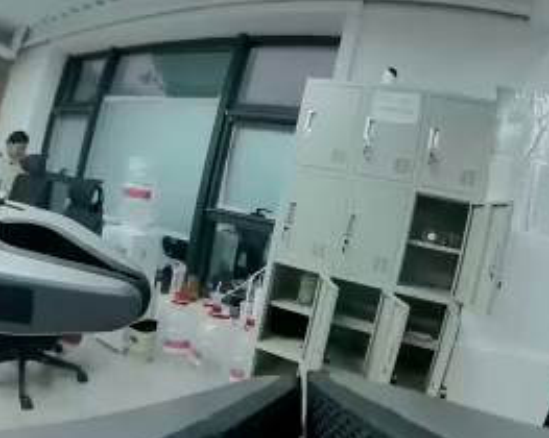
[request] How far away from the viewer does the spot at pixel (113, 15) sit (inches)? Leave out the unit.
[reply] 110.8
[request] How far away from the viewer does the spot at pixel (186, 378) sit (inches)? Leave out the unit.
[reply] 74.5
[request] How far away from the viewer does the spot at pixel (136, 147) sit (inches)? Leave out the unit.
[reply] 119.2
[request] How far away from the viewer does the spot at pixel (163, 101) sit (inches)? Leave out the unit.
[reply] 116.0
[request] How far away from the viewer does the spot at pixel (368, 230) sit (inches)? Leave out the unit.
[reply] 55.3
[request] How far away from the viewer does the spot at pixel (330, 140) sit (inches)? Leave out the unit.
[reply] 59.1
